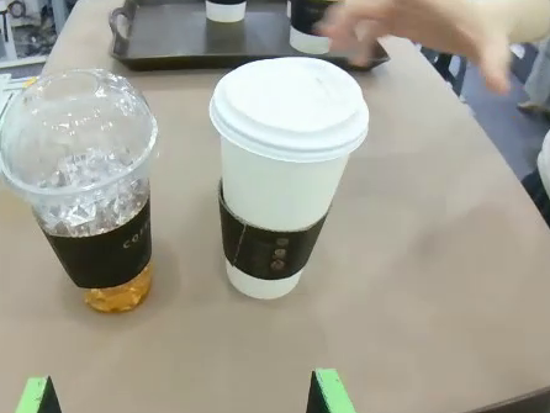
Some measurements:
**Question:** Does the surface at (x=169, y=244) appear deeper in the image than the surface at (x=137, y=260)? Return JSON.
**Answer:** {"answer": true}

**Question:** Measure the straight-line distance from the surface at (x=98, y=292) to the surface at (x=159, y=226). Measure in mm. A rough figure will do. Return JSON.
**Answer:** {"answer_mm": 105}

**Question:** Say which is nearer to the lens: the surface at (x=273, y=85) or the surface at (x=98, y=292). Return JSON.
**Answer:** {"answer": "surface at (x=273, y=85)"}

**Question:** Between the surface at (x=159, y=226) and the surface at (x=450, y=70), how much farther out is the latter, in mm? A rough figure will do. Return JSON.
**Answer:** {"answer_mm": 2027}

